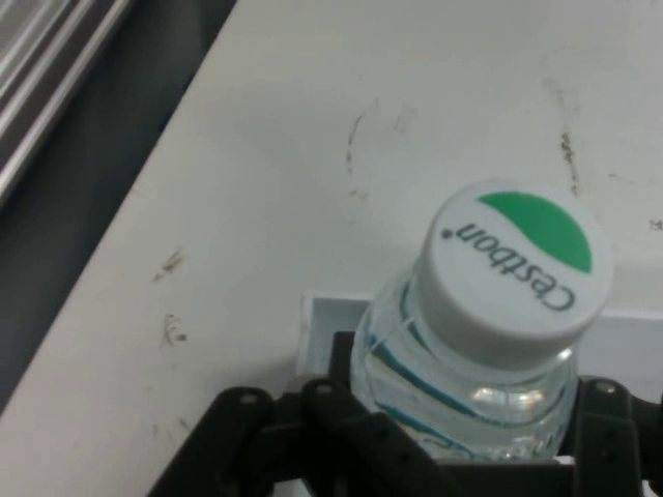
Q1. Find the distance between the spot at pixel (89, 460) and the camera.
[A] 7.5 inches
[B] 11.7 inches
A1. B

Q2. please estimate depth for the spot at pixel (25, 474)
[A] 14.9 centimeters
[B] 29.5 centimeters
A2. B

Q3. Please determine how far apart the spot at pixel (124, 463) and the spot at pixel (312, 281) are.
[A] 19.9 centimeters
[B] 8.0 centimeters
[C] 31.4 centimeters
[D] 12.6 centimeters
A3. D

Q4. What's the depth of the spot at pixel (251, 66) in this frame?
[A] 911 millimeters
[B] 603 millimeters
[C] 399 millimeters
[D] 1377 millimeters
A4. C

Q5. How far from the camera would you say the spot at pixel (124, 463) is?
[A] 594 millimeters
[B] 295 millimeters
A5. B

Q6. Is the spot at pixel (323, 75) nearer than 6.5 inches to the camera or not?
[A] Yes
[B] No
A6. B

